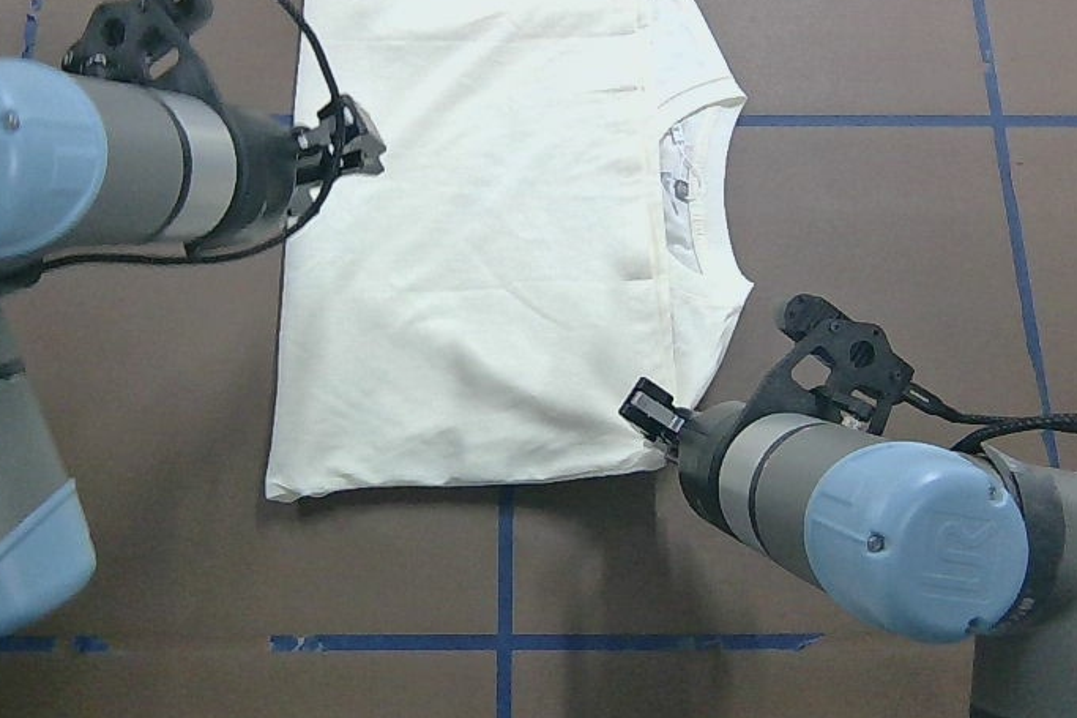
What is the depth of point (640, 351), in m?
0.813
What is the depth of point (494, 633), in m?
0.760
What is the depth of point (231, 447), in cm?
79.9
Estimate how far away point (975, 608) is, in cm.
43.6
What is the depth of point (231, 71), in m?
0.911
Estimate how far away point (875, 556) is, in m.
0.432
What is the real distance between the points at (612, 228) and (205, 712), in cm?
44.8
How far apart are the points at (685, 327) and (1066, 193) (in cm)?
33.6
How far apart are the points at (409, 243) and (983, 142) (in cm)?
47.1
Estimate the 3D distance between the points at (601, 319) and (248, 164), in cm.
33.8
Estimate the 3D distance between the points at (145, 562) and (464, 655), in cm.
23.2
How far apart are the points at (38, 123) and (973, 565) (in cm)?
40.7
